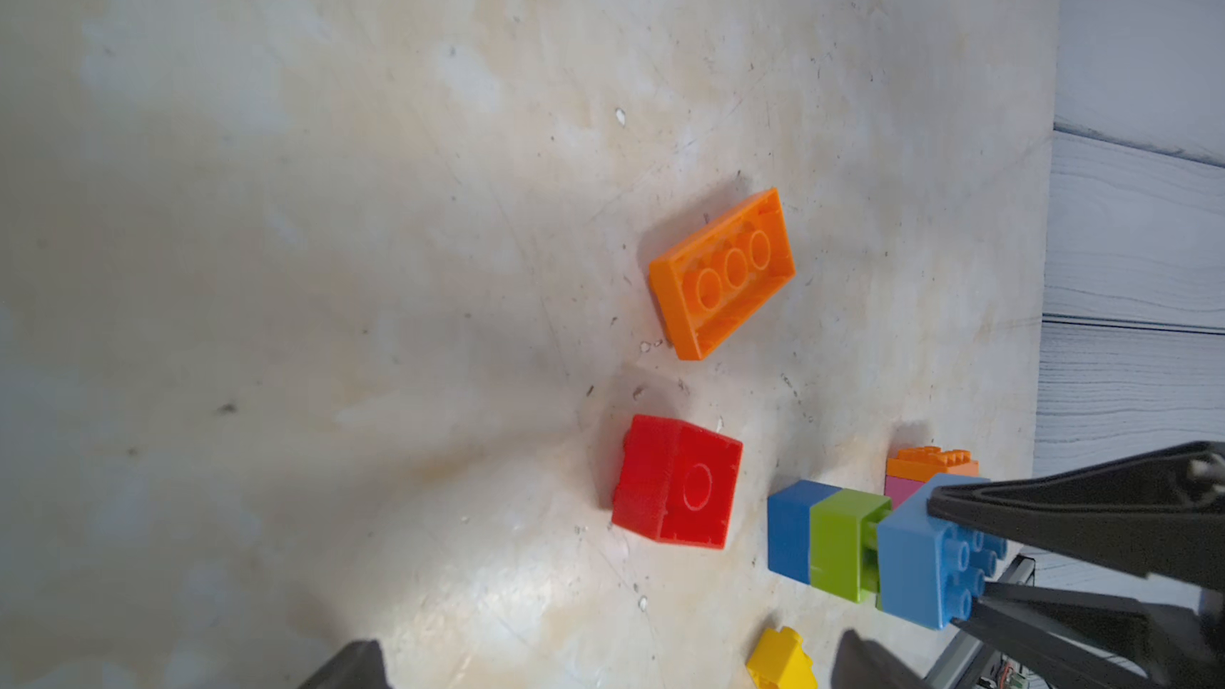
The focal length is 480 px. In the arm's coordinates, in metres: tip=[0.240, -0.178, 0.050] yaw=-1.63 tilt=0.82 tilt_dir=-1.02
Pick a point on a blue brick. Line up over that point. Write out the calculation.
Blue brick: pixel (789, 505)
Where the gripper would land: (502, 588)
Error right in the image ≈ 0.125 m
Error up in the image ≈ 0.000 m
Image right, in the arm's axes = (cos(yaw), sin(yaw)) = (cos(-1.63), sin(-1.63)) = (-0.059, -0.998)
Image up, in the arm's axes = (-sin(yaw), cos(yaw)) = (0.998, -0.059)
Move = error right × image right + error up × image up = 0.125 × (-0.059, -0.998) + 0.000 × (0.998, -0.059) = (-0.007, -0.125) m
Target = tip + move = (0.240, -0.178) + (-0.007, -0.125) = (0.233, -0.303) m
Distance to move = √((-0.007)² + (-0.125)²) = 0.125 m
Lined up before the move (within 0.02 m)? 0.125 ≥ 0.02, so no
